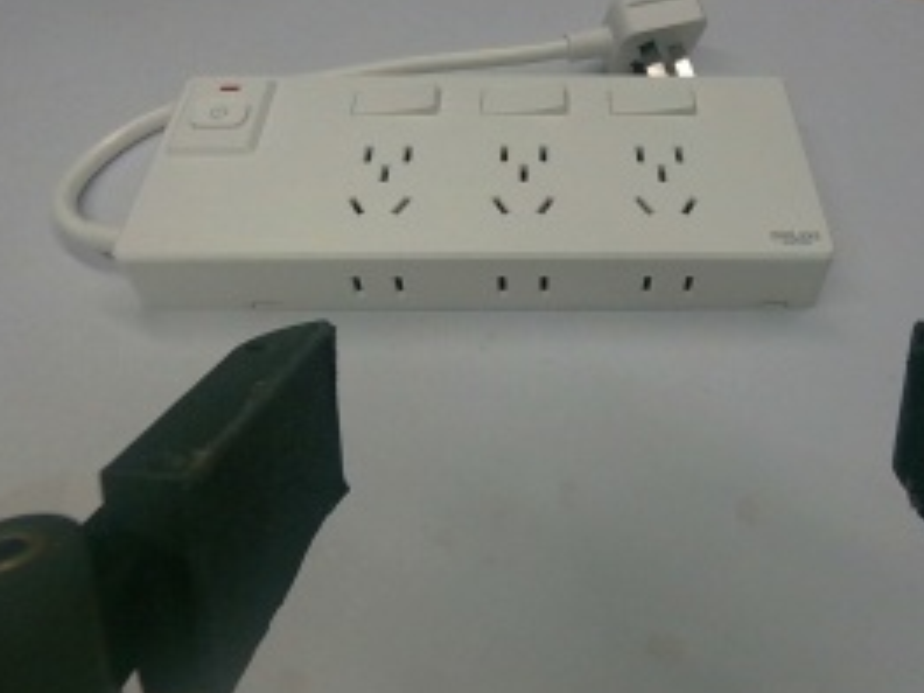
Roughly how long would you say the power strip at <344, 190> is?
A ruler laid along the power strip at <344, 190> would read about 210 millimeters.
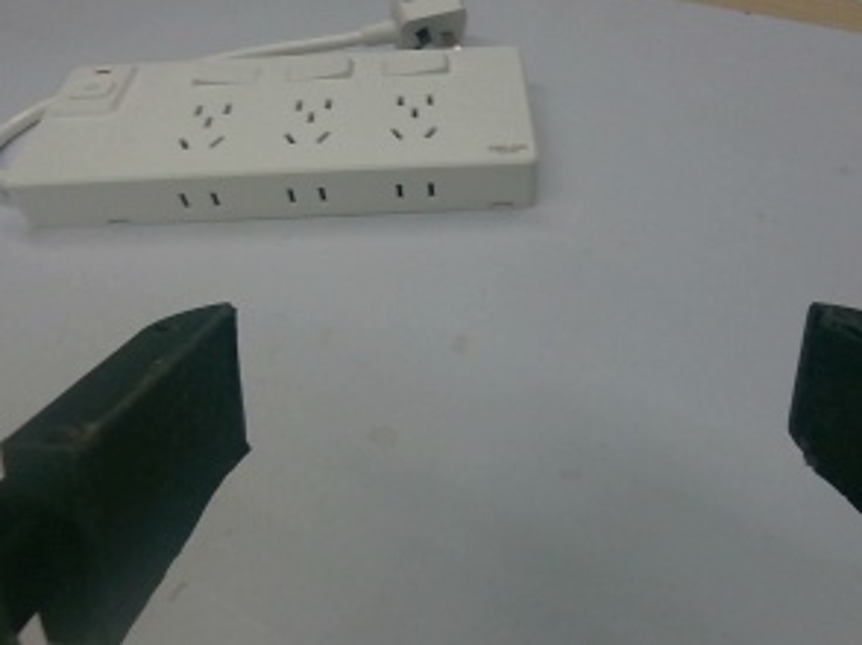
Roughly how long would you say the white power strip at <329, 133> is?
A ruler laid along the white power strip at <329, 133> would read about 211 millimeters.
